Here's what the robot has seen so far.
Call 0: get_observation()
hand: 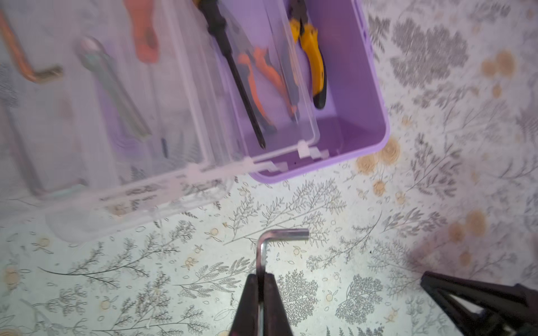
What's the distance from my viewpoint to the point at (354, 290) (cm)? 25.4 centimeters
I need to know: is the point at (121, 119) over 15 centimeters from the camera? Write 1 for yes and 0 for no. 0
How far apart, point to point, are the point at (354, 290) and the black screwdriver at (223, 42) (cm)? 31.0 centimeters
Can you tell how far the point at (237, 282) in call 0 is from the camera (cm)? 23.1 centimeters
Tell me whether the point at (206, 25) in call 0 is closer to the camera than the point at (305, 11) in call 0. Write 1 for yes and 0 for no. 1
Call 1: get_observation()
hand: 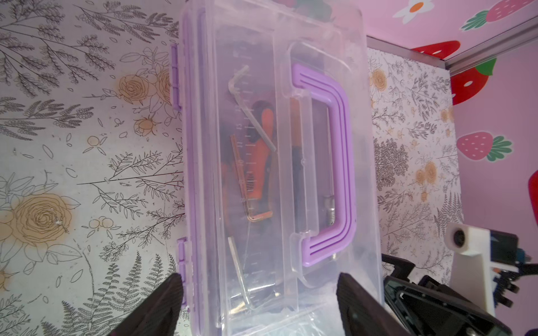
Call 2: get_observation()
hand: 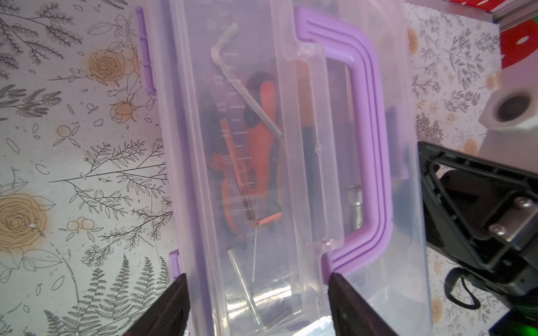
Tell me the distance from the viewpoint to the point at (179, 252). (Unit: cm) 8.7 centimeters
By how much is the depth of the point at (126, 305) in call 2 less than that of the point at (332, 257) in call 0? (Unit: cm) 7.6 centimeters
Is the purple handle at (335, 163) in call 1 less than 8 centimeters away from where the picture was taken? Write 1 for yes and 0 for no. 0
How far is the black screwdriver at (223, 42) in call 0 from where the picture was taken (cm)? 15.7 centimeters
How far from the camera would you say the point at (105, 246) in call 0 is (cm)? 21.0 centimeters
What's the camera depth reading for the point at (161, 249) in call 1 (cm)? 20.5 centimeters
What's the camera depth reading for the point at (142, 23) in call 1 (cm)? 21.0 centimeters
